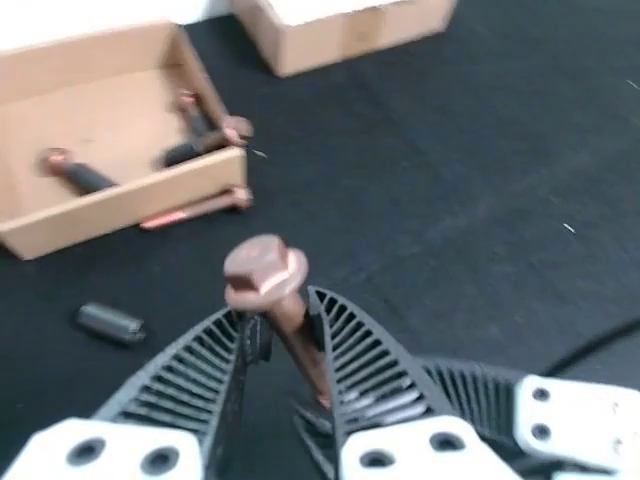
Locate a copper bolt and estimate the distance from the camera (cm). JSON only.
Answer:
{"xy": [266, 271], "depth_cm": 10.9}

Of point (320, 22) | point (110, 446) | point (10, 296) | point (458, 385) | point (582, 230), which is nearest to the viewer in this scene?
point (110, 446)

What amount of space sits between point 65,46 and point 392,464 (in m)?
0.427

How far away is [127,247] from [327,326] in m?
0.257

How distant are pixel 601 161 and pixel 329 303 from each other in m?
0.394

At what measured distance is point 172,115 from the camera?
1.290ft

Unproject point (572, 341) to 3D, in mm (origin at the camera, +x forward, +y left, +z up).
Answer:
(312, -173, -70)

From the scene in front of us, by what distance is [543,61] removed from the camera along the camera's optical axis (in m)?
0.486

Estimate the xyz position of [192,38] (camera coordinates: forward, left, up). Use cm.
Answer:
(45.4, 12.8, 20.1)

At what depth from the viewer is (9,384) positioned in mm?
268

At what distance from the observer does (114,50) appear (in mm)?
396

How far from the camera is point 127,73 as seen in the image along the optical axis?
0.414m

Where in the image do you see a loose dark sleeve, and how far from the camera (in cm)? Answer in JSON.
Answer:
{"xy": [109, 322], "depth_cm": 28.7}

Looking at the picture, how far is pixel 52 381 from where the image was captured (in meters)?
0.271

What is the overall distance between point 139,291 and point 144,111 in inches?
6.73

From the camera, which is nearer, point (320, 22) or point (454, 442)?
point (454, 442)

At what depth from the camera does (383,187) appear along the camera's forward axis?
14.68 inches

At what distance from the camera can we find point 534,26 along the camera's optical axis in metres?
0.523

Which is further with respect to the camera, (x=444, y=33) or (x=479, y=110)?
(x=444, y=33)
